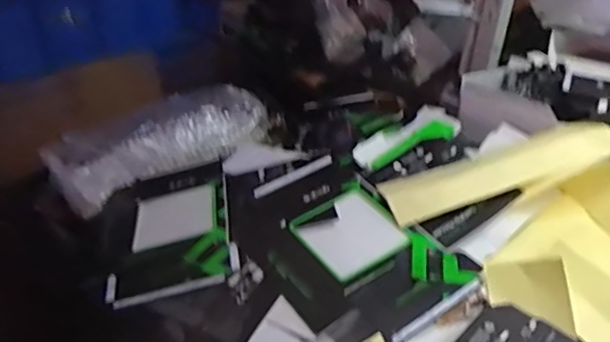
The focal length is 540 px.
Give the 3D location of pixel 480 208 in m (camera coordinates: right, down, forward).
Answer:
(0.247, 0.052, 0.757)

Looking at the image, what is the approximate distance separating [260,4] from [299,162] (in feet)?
1.78

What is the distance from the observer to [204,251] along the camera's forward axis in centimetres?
74.1

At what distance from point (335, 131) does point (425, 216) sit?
320 mm

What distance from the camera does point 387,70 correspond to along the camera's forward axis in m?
1.21

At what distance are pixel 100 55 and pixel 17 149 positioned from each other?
12.04 inches

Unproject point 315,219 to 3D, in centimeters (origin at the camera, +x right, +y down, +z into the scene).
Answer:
(1.5, 6.9, 76.4)

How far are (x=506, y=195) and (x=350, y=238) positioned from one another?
233 millimetres

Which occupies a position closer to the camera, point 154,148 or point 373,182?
point 373,182

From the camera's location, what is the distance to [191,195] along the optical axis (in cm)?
86.1

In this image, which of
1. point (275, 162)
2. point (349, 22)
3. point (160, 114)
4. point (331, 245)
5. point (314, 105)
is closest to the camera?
point (331, 245)

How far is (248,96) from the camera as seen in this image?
1046 mm

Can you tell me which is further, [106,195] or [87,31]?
[87,31]

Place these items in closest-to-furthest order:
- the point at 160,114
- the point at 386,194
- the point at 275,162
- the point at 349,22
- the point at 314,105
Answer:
the point at 386,194 → the point at 275,162 → the point at 160,114 → the point at 314,105 → the point at 349,22

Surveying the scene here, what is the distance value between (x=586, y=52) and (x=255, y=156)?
2.198ft

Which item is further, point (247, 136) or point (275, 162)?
point (247, 136)

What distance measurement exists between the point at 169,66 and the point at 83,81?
21.5 centimetres

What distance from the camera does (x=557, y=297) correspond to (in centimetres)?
64.4

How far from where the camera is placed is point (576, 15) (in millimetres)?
1186

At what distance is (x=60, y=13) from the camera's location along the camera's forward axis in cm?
110.2

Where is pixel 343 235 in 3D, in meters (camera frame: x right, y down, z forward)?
(0.053, 0.088, 0.735)

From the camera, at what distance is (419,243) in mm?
719

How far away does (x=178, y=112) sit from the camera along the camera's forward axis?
1.00 metres
